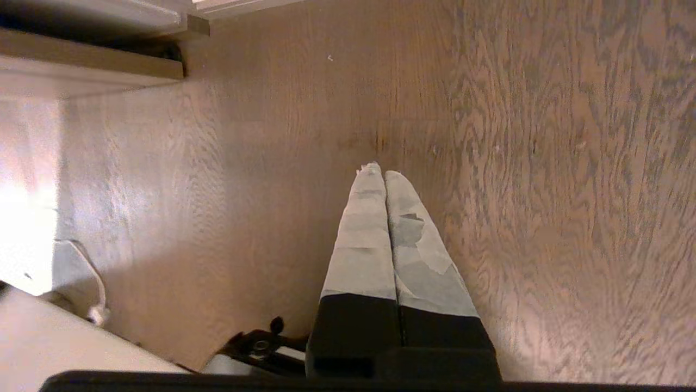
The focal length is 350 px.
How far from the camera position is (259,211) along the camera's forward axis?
2.631ft

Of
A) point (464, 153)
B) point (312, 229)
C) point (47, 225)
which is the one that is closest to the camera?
point (464, 153)

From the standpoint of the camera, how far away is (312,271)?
0.754 metres

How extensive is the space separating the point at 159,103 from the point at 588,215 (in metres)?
0.978

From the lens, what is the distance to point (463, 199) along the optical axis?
577 millimetres

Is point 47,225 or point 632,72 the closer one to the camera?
point 632,72

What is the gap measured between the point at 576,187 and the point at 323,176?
16.87 inches

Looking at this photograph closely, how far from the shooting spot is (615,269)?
49.0 cm

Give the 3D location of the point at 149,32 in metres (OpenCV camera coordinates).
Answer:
(-0.457, -0.372, 0.782)

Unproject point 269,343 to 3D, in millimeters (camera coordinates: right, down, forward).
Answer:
(-135, 240, 573)

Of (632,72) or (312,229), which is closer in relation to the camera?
(632,72)

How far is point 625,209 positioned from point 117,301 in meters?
1.427

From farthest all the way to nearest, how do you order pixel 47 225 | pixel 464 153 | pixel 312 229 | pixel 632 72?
1. pixel 47 225
2. pixel 312 229
3. pixel 464 153
4. pixel 632 72

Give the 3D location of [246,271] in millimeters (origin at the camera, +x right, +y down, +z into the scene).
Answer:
(-258, 181, 855)

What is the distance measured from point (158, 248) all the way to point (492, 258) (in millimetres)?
920

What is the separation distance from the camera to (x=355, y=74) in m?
0.630

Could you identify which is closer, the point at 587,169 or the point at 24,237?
the point at 587,169

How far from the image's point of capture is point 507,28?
50.5 cm

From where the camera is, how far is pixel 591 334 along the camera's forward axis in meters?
0.517

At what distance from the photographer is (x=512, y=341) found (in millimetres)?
576

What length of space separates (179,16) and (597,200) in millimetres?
839

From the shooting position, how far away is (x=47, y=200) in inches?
53.01

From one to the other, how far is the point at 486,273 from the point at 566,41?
14.19 inches
